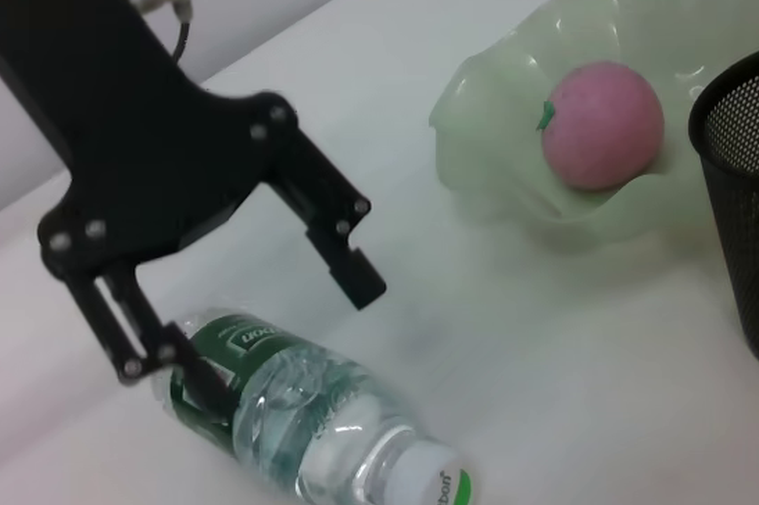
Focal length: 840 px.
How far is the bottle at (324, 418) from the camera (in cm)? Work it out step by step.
True span ≈ 5.6 cm
Edge pixels: (286, 491), (354, 362)
Apparent span = √((354 - 286)² + (491 - 362)²) = 146 px
Distance = focal length × true span / apparent span = 840 × 5.6 / 146 = 32.2 cm
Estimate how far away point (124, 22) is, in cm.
27.3
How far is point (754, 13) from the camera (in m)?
0.45
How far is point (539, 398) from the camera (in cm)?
35.8
